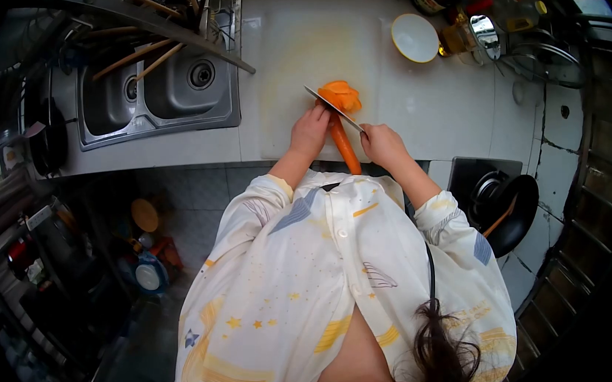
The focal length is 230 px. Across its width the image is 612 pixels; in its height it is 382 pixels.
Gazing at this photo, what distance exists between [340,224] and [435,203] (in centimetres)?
18.2

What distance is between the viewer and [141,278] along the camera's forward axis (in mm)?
1179

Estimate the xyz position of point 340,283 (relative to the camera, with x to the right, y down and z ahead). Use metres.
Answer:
(0.038, 0.103, 0.234)

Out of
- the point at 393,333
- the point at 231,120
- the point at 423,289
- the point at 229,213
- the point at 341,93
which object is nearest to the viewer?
the point at 393,333

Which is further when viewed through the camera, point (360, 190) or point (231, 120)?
point (231, 120)

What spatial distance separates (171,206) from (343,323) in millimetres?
1587

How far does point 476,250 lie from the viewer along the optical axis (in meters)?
0.273

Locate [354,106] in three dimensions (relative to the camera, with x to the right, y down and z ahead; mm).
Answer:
(117, -203, 511)

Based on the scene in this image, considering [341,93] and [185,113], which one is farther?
[185,113]

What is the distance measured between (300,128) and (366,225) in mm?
247

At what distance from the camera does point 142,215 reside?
3.937 feet

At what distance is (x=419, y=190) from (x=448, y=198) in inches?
2.33

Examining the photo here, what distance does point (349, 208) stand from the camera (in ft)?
1.143

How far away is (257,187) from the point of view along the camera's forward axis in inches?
14.47

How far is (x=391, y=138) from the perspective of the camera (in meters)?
0.409

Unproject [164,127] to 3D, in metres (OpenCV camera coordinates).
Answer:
(-0.417, -0.183, 0.557)

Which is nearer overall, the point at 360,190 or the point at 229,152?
the point at 360,190

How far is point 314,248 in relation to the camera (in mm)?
260

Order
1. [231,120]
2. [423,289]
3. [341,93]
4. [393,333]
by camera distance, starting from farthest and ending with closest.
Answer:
[231,120] → [341,93] → [423,289] → [393,333]

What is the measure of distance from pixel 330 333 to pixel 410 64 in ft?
1.993

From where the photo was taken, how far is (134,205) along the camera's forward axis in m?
1.192

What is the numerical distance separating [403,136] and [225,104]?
0.488 m

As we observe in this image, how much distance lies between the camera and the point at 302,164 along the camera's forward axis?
1.440 feet
